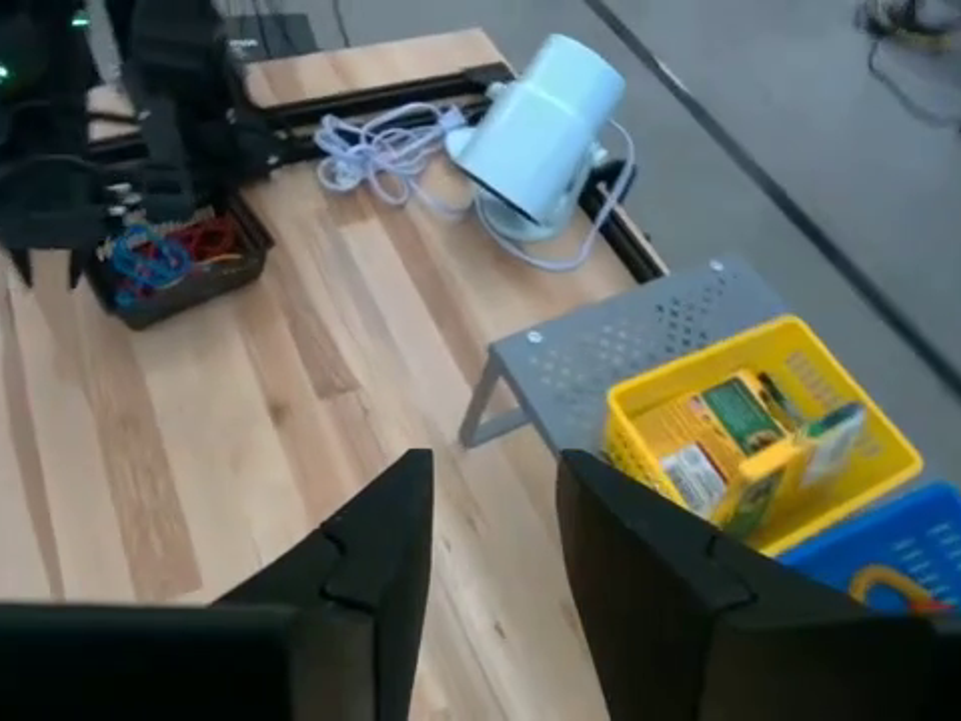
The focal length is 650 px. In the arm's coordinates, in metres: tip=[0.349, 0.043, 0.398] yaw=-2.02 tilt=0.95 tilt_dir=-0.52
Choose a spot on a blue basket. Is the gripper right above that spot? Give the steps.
Blue basket: pixel (921, 533)
Spot straight below the gripper: (392, 715)
Error right in the image ~ 0.287 m
Error up in the image ~ 0.079 m
Image right, in the arm's axes = (cos(yaw), sin(yaw)) = (cos(-2.02), sin(-2.02)) = (-0.434, -0.901)
Image up, in the arm's axes = (-sin(yaw), cos(yaw)) = (0.901, -0.434)
Move = error right * image right + error up * image up = 0.287 * (-0.434, -0.901) + 0.079 * (0.901, -0.434) = (-0.053, -0.293) m
New position = tip + move = (0.349, 0.043) + (-0.053, -0.293) = (0.296, -0.250) m
Length of the move = sqrt((-0.053)**2 + (-0.293)**2) = 0.298 m
Lined up (within 0.02 m)? 0.298 >= 0.02, so no
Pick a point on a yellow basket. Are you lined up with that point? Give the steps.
Yellow basket: pixel (779, 349)
Spot straight below the gripper: (392, 715)
Error right in the image ~ 0.231 m
Error up in the image ~ 0.193 m
Image right, in the arm's axes = (cos(yaw), sin(yaw)) = (cos(-2.02), sin(-2.02)) = (-0.434, -0.901)
Image up, in the arm's axes = (-sin(yaw), cos(yaw)) = (0.901, -0.434)
Move = error right * image right + error up * image up = 0.231 * (-0.434, -0.901) + 0.193 * (0.901, -0.434) = (0.074, -0.292) m
New position = tip + move = (0.349, 0.043) + (0.074, -0.292) = (0.423, -0.249) m
Length of the move = sqrt(0.074**2 + (-0.292)**2) = 0.301 m
Lined up (within 0.02 m)? 0.301 >= 0.02, so no
